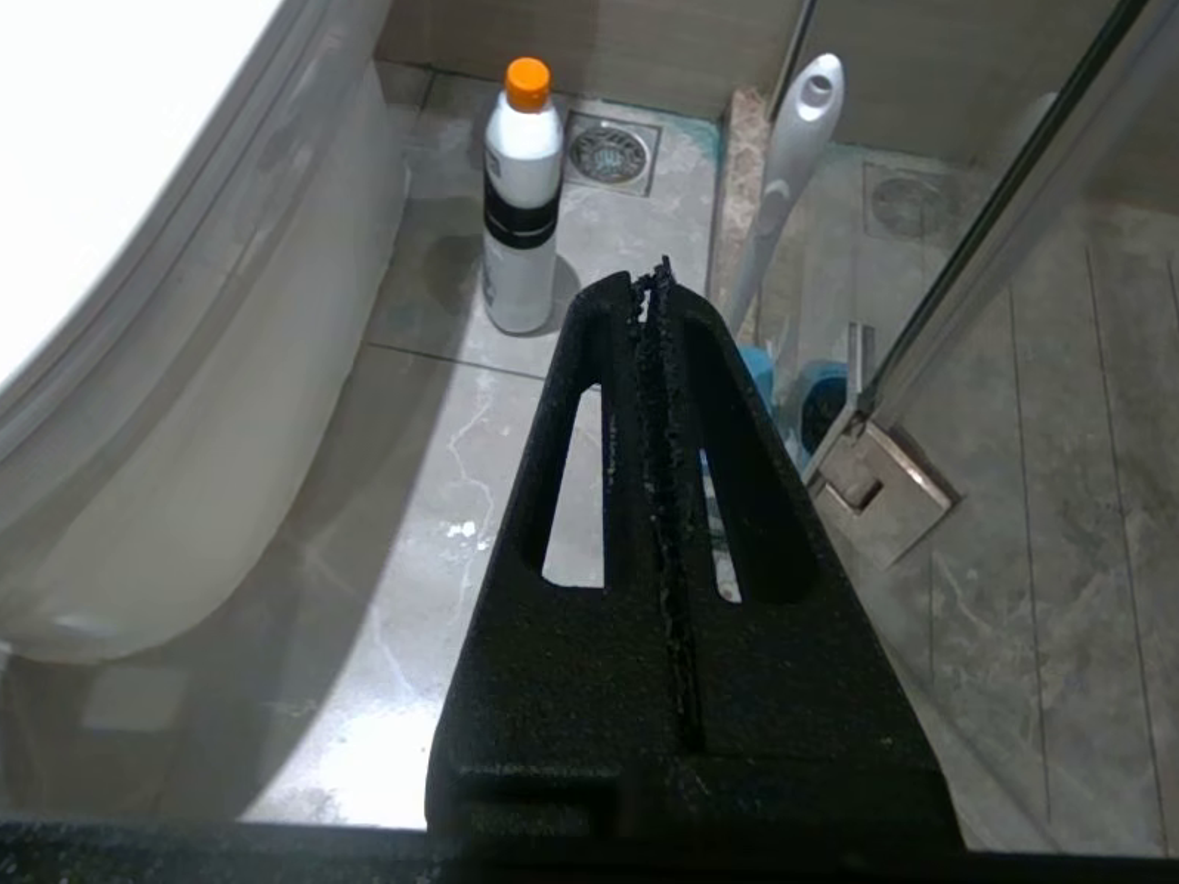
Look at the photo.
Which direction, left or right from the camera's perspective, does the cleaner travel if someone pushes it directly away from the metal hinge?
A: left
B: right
A
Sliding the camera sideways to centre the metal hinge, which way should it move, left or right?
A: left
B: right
B
